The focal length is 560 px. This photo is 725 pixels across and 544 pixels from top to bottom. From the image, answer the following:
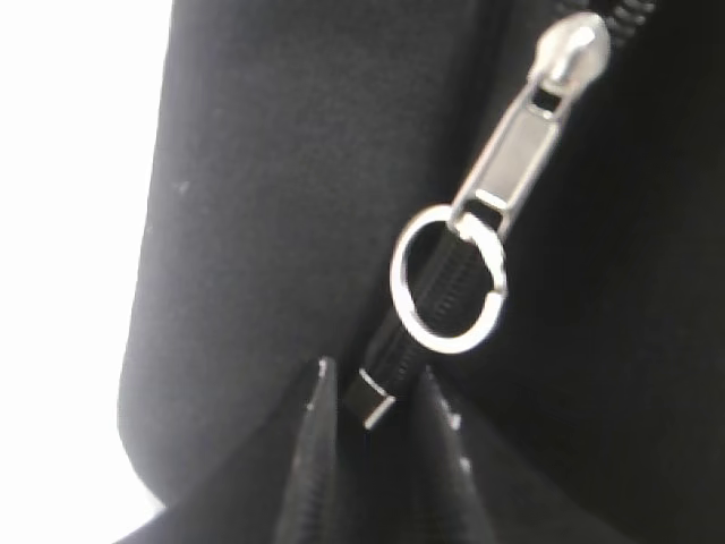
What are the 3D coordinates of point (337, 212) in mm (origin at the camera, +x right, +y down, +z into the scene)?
(-6, -9, 124)

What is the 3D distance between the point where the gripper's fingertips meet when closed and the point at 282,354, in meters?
0.024

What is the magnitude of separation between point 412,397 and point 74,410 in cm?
9.4

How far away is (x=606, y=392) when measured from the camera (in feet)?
0.373

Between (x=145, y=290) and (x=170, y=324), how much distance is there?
0.011 m

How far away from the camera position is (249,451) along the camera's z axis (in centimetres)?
8.2

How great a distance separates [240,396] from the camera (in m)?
0.130

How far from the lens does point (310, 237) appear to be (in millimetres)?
125

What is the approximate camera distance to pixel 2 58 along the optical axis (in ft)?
0.642

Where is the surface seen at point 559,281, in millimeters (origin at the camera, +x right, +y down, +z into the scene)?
(41, 6, 115)

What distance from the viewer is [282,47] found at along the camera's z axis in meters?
0.118

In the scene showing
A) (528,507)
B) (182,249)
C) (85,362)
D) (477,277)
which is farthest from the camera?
(85,362)

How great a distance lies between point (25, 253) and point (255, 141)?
118 mm

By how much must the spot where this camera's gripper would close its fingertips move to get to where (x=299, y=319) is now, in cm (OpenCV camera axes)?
(-1.7, -1.7, 0.7)

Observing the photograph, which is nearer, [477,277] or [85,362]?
[477,277]

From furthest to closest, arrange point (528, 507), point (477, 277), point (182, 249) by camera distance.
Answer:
point (182, 249), point (477, 277), point (528, 507)

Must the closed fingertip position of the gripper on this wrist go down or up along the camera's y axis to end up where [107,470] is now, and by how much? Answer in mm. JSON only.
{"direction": "down", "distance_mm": 21}

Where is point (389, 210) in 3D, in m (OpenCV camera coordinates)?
(0.006, -0.009, 0.122)

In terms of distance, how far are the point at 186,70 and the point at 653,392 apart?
117 millimetres

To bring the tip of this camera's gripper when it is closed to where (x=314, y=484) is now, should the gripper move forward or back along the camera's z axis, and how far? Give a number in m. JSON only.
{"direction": "back", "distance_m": 0.033}

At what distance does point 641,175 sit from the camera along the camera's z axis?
4.32 inches

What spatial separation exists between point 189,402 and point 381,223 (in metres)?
0.062

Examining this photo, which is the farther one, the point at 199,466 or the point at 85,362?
the point at 85,362

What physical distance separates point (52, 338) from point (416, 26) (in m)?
0.135

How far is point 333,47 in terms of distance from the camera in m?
0.117

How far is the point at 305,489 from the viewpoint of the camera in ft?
0.259

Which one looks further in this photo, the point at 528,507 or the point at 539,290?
the point at 539,290
